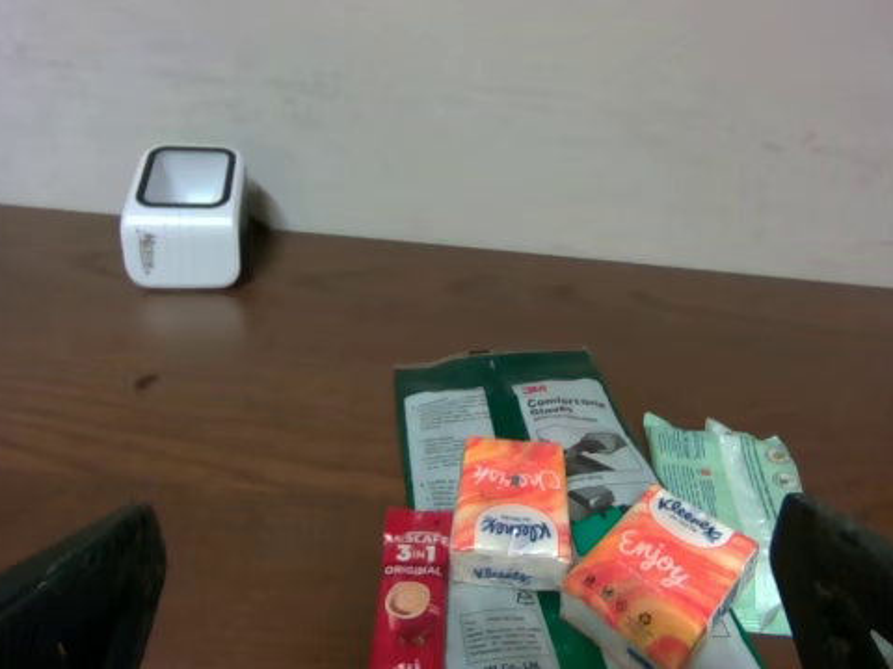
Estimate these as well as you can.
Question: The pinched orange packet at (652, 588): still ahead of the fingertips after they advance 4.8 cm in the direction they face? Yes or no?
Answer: Yes

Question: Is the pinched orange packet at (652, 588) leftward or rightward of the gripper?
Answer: right

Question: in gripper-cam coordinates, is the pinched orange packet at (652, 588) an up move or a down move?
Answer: down

